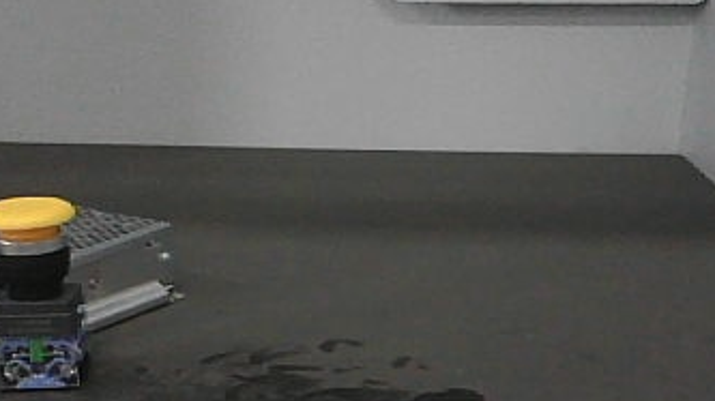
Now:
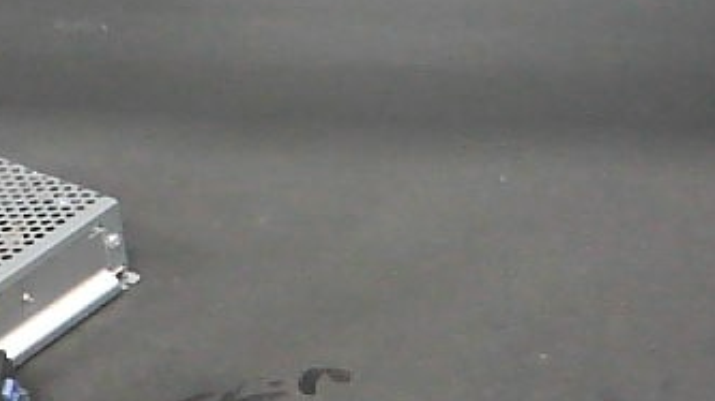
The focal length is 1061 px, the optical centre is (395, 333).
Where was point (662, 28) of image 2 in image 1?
[627, 186]
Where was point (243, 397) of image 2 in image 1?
[272, 353]
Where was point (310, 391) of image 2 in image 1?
[329, 350]
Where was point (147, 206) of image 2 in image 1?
[190, 264]
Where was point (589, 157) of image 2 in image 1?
[566, 243]
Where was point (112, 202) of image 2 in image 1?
[167, 224]
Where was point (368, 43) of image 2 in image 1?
[378, 191]
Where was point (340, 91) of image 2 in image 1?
[354, 212]
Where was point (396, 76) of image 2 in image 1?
[402, 206]
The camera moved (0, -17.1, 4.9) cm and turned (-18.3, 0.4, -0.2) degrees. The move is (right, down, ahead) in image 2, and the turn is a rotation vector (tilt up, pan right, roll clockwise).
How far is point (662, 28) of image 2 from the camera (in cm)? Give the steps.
Same point in image 1: (627, 186)
Lens distortion: small
Corrected for the turn = (627, 186) rotated by (18.3, -0.4, 0.2) degrees = (644, -187)
Parallax in y = -187 - 28 = -215 px
Pixels from centre = -187 - 333 = -520 px
Depth = (focal length * move down - pixels from centre * move ahead) / parallax = (1061 * (-17.1) - (-520) * 4.9) / (-215) = (-18143.1 - (-2548)) / (-215) = -15595.1 / (-215) = 72.5 cm
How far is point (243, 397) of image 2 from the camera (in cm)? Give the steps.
Same point in image 1: (272, 353)
Lens distortion: small
Corrected for the turn = (272, 353) rotated by (18.3, -0.4, 0.2) degrees = (259, 4)
Parallax in y = 4 - 397 = -393 px
Pixels from centre = 4 - 333 = -329 px
Depth = (focal length * move down - pixels from centre * move ahead) / parallax = (1061 * (-17.1) - (-329) * 4.9) / (-393) = (-18143.1 - (-1612.1)) / (-393) = -16531 / (-393) = 42.1 cm
